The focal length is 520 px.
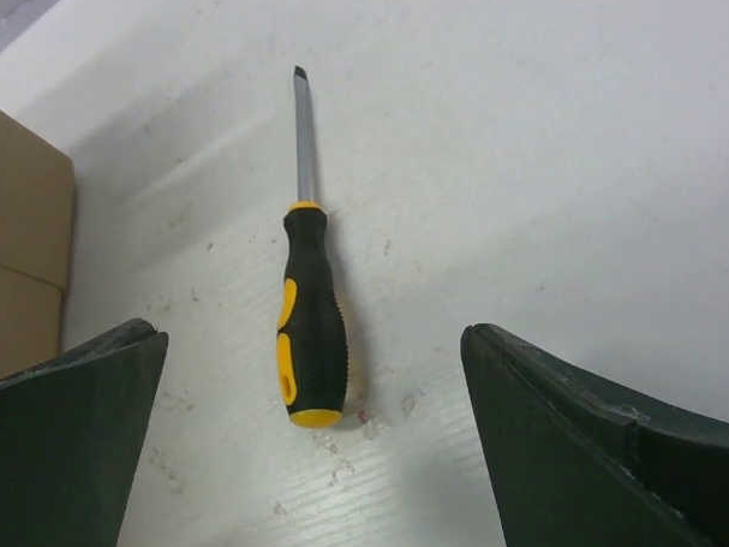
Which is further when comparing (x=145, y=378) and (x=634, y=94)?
(x=634, y=94)

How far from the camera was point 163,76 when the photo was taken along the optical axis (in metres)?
0.349

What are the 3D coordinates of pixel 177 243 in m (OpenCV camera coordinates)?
(-0.106, -0.017, 0.287)

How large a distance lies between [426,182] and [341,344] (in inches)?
3.27

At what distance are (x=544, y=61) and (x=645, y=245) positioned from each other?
0.311 ft

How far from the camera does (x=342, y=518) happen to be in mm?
199

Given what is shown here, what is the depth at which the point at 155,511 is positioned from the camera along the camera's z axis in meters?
0.232

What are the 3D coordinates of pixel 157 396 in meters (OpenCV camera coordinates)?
(-0.104, 0.062, 0.255)

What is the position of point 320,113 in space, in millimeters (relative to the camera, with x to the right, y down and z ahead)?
(-24, -85, 277)

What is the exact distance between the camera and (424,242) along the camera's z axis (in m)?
0.226

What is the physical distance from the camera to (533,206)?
8.37 inches

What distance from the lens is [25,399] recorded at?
82mm

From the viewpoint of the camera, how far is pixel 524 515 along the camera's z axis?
111mm

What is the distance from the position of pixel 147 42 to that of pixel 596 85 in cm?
31.4

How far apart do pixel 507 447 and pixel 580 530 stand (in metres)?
0.032

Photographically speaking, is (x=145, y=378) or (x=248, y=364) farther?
(x=248, y=364)

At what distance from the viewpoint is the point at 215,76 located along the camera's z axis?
325mm

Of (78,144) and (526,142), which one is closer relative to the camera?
(526,142)

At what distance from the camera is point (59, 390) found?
0.089 metres

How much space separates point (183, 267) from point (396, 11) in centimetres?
18.0

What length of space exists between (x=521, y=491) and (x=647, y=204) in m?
0.129

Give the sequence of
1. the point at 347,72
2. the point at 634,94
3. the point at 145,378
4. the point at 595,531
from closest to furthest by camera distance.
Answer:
1. the point at 595,531
2. the point at 145,378
3. the point at 634,94
4. the point at 347,72

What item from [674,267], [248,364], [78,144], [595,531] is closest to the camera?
[595,531]
